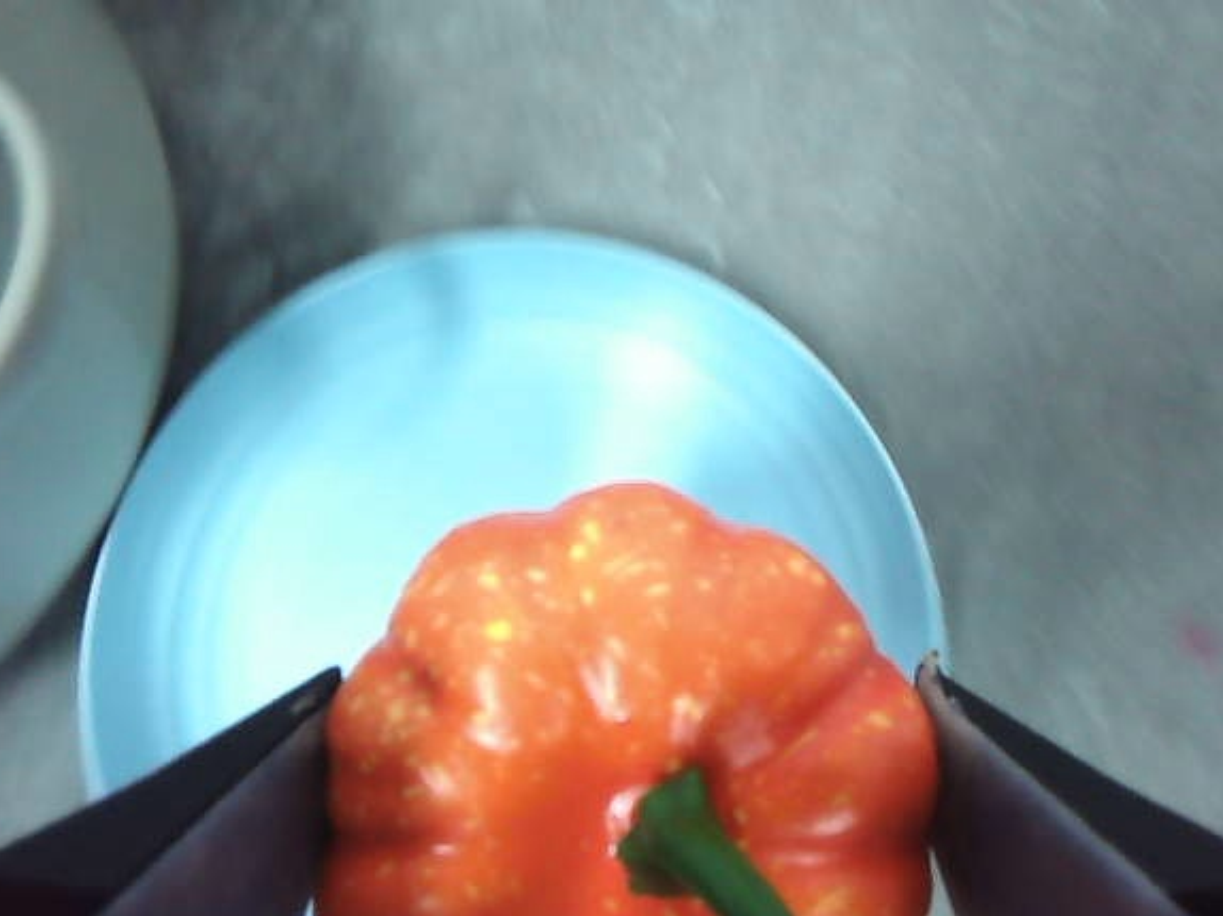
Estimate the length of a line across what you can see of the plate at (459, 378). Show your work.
Physical size ≈ 18.7 cm
Opposite edges: (107, 539), (867, 424)
Size in pixels = √((867 - 107)² + (539 - 424)²) = 769 px
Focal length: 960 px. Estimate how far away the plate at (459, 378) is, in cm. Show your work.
Distance from the camera = focal length × physical size / size in pixels = 960 × 18.7 / 769 = 23.3 cm
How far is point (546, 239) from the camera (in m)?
0.243
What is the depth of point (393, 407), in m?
0.258
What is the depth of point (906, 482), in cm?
25.9
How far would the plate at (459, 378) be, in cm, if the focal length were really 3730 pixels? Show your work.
Distance from the camera = focal length × physical size / size in pixels = 3730 × 18.7 / 769 = 90.7 cm
